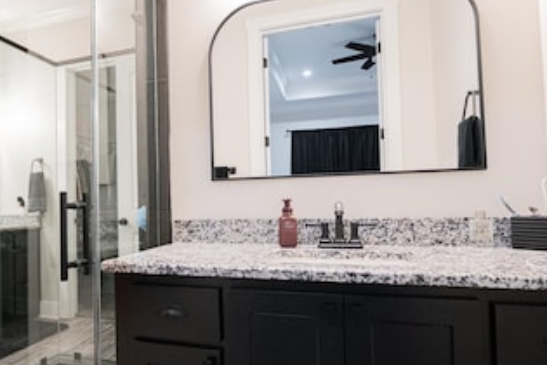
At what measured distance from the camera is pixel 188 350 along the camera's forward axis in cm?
129

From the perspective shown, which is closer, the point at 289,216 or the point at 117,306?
the point at 117,306

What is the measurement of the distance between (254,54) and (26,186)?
1683mm

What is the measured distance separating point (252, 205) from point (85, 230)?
771 mm

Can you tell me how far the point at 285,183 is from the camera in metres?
1.93

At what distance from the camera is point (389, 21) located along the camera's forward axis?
72.9 inches

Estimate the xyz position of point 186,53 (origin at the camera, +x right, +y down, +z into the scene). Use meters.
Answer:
(-0.45, -0.64, 2.06)

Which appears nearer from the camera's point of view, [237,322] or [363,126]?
[237,322]

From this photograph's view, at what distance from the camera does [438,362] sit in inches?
46.4

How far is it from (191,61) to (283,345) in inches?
55.4

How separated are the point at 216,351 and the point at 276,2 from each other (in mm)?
1510

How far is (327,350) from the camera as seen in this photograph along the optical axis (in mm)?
1225

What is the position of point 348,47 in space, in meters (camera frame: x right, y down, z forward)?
(0.30, -0.57, 1.88)

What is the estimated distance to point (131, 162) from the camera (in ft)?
6.66

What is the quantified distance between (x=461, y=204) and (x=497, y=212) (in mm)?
130

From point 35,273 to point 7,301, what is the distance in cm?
25

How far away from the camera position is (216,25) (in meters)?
2.03

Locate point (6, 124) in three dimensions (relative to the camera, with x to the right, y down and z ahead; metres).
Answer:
(-1.75, -0.38, 2.52)

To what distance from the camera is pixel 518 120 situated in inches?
70.8

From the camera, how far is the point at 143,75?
208 cm

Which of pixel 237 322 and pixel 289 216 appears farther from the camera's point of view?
pixel 289 216
